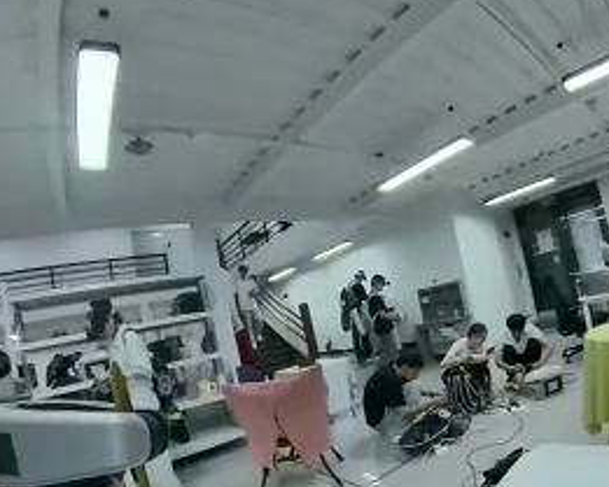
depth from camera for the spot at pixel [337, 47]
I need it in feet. 8.3 ft.
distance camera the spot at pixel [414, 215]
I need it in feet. 15.6 ft.
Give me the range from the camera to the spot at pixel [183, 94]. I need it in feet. 8.7 ft.
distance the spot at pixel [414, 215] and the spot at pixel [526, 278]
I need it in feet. 6.4 ft.
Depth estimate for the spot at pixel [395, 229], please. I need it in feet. 15.9 ft.
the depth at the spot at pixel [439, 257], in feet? 14.6 ft.
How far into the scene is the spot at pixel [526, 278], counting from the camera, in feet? 15.2 ft.
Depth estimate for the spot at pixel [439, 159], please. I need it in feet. 11.6 ft.
